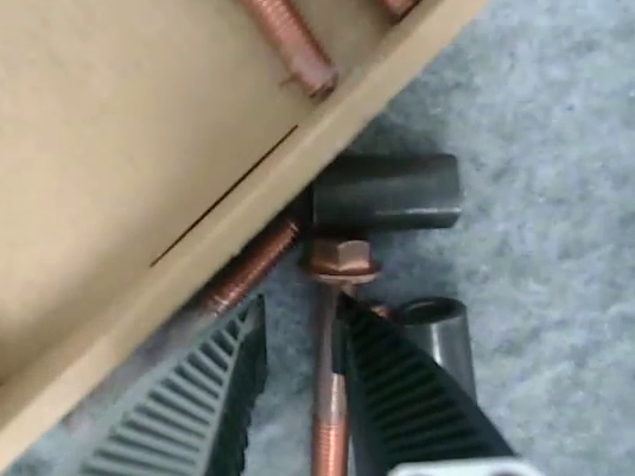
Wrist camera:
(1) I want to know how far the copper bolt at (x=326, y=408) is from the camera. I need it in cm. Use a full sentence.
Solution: Relative to the camera, the copper bolt at (x=326, y=408) sits at a depth of 13.8 centimetres.
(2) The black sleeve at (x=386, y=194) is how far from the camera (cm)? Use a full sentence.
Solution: The distance from the camera to the black sleeve at (x=386, y=194) is 12.4 centimetres.
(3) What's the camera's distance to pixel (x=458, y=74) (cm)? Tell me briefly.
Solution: Pixel (x=458, y=74) appears at a camera distance of 13.5 centimetres.
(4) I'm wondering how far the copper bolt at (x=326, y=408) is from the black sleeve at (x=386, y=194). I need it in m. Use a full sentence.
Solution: The black sleeve at (x=386, y=194) and the copper bolt at (x=326, y=408) are 0.058 metres apart.
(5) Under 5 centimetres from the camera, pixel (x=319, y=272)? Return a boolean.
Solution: False
